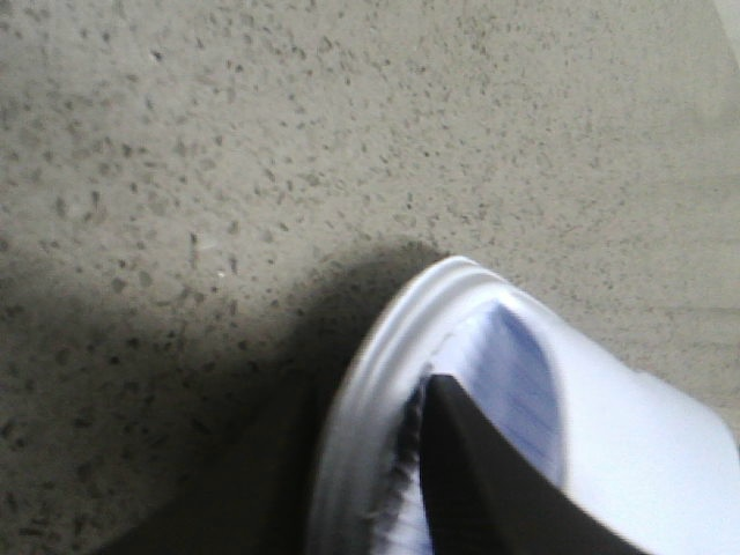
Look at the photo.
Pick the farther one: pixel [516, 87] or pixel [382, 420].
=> Pixel [516, 87]
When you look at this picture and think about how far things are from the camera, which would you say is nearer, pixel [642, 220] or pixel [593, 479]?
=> Pixel [593, 479]
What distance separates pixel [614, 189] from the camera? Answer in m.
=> 0.248 m
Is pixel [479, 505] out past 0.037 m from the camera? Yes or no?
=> Yes
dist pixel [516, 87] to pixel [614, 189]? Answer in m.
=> 0.082 m
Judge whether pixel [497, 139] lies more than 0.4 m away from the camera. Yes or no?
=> No
